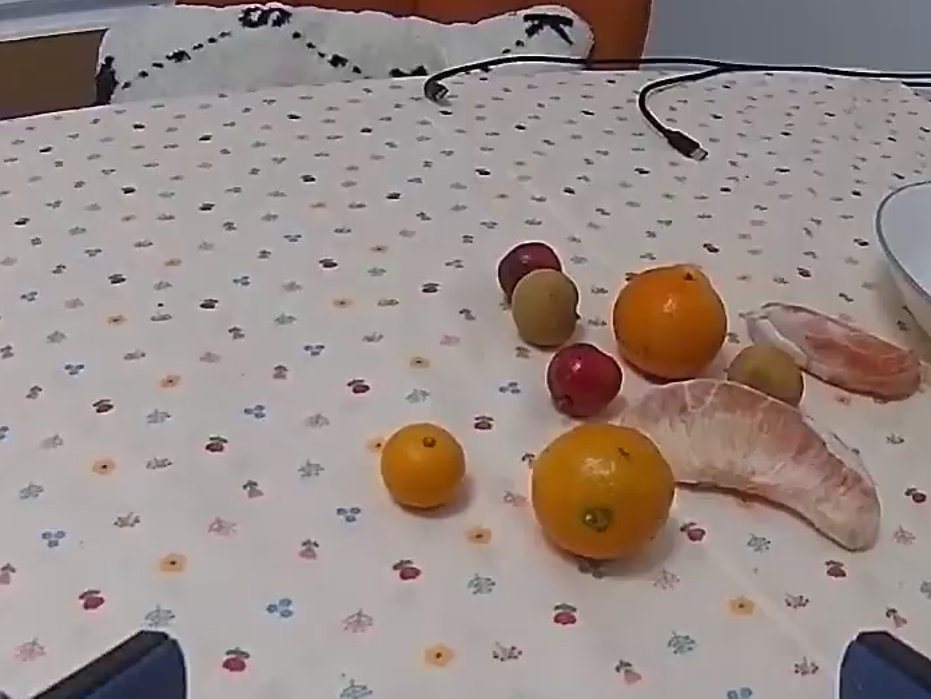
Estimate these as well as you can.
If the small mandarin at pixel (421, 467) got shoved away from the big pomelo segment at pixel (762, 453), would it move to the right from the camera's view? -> no
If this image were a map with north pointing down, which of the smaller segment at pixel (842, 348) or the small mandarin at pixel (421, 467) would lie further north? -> the small mandarin
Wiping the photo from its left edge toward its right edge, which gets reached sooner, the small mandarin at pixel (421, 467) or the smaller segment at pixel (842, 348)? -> the small mandarin
